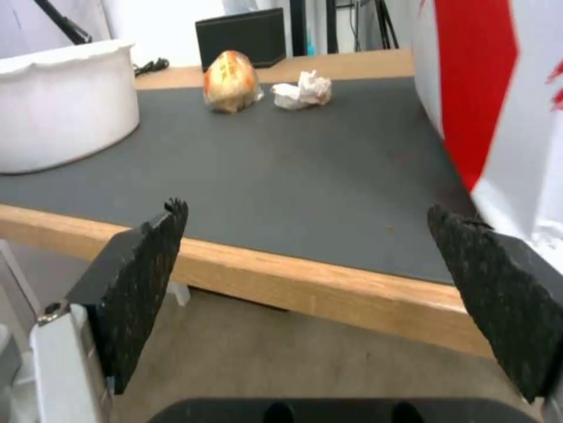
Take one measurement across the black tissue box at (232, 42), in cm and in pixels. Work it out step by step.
Actual span ≈ 22.2 cm
Edges: (199, 48), (284, 35)
Span in the image = √((284 - 199)² + (48 - 35)²) = 86 px
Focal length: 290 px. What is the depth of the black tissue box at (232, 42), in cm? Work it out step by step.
Depth = focal length × actual span / span in the image = 290 × 22.2 / 86 = 74.9 cm
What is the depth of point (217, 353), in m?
1.07
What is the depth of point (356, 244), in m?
0.19
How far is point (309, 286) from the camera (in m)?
0.17
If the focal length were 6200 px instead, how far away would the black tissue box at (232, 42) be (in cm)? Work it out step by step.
Depth = focal length × actual span / span in the image = 6200 × 22.2 / 86 = 1600.5 cm
